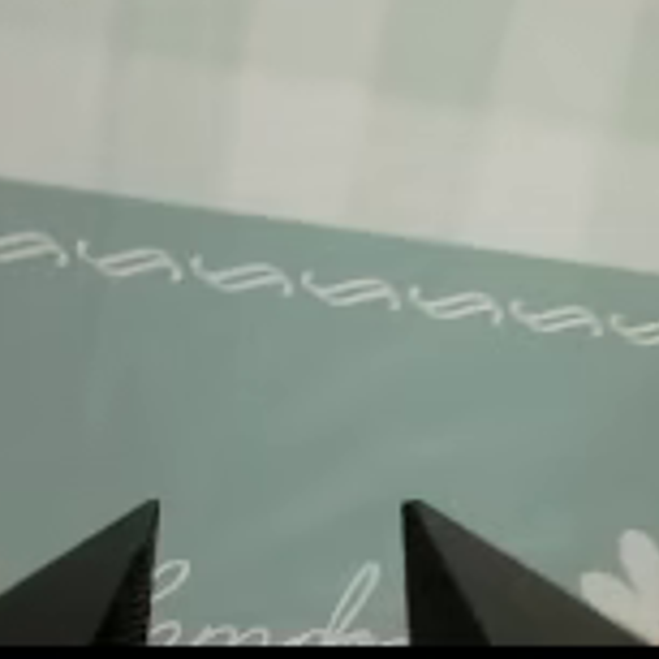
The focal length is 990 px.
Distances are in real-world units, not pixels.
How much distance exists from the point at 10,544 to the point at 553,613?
0.23 metres

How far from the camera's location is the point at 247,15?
0.30m

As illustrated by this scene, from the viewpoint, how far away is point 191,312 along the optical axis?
319 millimetres

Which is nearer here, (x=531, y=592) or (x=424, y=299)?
(x=531, y=592)

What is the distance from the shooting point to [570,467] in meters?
0.36

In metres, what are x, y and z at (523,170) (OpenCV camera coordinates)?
(0.064, -0.053, 0.331)

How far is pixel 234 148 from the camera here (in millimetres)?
311

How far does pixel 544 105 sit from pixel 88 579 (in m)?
0.23

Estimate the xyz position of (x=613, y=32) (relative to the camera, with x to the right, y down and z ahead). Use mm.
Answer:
(91, -96, 326)

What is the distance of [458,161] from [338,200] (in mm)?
42

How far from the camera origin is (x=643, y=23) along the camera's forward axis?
0.33 m

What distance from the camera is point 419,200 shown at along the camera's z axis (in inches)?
12.86

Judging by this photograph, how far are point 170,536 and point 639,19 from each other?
0.753 feet

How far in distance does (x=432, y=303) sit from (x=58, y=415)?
13.0 centimetres

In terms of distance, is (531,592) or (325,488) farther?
(325,488)

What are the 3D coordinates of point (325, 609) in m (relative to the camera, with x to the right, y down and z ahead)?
(-0.002, 0.099, 0.347)

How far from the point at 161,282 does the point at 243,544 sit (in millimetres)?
95

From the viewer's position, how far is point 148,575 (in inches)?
7.08

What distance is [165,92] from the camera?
0.996 ft

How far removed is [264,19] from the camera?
11.98 inches
